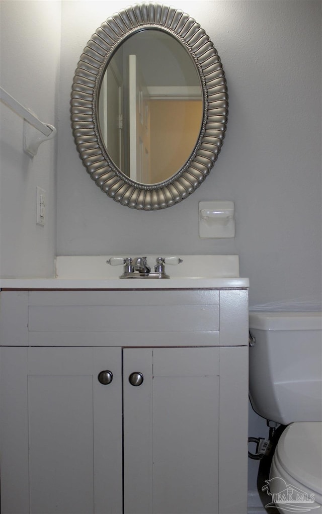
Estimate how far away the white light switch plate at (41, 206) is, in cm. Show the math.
Endpoints: (41, 188), (41, 226)
Actual size: about 12.4 cm
Size in pixels = 226 - 188 = 38 px
Focal length: about 440 px
Distance = focal length * actual size / size in pixels = 440 * 12.4 / 38 = 143.6 cm
